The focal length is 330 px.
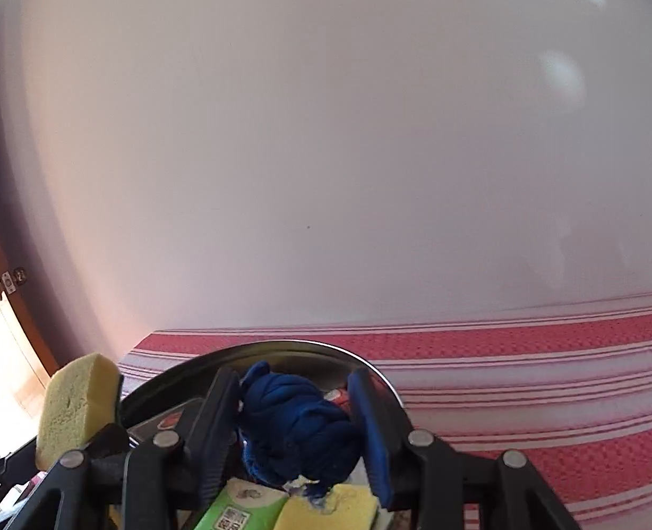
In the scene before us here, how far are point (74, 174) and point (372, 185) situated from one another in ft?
1.885

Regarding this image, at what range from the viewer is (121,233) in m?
0.512

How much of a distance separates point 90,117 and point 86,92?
5.5cm

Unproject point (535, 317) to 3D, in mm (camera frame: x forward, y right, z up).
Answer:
(320, 245, -54)

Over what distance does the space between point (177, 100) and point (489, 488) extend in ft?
1.622

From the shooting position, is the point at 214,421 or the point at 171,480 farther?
the point at 214,421

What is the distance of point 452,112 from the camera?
30.4 cm

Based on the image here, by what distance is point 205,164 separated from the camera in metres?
0.410

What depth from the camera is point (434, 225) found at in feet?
1.179

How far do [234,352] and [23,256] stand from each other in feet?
3.065

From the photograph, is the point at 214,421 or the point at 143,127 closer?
the point at 214,421

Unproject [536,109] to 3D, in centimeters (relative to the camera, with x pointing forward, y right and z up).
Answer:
(27.1, 23.1, 17.1)

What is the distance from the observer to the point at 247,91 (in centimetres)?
35.4

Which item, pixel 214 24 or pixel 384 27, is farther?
pixel 214 24

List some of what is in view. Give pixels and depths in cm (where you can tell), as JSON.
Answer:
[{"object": "green tissue pack", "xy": [237, 529]}, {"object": "blue knotted cloth", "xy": [298, 434], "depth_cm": 9.1}]

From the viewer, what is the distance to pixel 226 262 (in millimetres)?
465

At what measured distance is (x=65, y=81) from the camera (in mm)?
413

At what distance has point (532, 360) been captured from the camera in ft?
0.852
